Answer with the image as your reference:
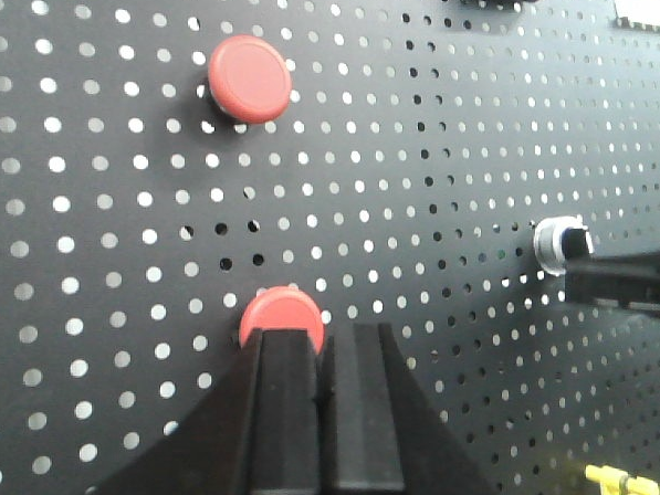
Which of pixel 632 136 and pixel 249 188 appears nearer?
pixel 249 188

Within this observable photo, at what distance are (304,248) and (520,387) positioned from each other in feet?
0.54

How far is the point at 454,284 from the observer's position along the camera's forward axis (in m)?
0.31

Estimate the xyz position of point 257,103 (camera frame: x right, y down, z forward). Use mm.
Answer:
(-31, -61, 228)

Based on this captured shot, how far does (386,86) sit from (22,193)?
0.609 feet

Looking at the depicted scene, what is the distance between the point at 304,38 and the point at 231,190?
3.54 inches

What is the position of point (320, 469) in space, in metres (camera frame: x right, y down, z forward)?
(-0.001, 0.031, 0.079)

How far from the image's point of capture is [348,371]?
95 millimetres

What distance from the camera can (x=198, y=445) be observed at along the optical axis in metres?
0.07

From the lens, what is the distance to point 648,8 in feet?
1.44

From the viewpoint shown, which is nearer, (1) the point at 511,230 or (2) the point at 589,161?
(1) the point at 511,230

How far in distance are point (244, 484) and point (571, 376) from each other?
0.33m

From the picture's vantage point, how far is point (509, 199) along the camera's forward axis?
0.34 metres

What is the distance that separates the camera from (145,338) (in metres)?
0.22

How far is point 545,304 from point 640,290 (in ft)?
0.23

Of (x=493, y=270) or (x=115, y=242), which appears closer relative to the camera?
(x=115, y=242)

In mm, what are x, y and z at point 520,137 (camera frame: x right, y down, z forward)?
(121, -70, 348)

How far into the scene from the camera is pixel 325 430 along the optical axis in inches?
3.37

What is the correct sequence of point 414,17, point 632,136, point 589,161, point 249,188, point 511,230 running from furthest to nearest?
1. point 632,136
2. point 589,161
3. point 511,230
4. point 414,17
5. point 249,188

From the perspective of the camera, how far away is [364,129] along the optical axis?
286 mm

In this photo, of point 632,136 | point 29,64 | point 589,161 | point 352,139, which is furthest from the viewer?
point 632,136

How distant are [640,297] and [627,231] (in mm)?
136

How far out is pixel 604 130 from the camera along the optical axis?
39.6 cm
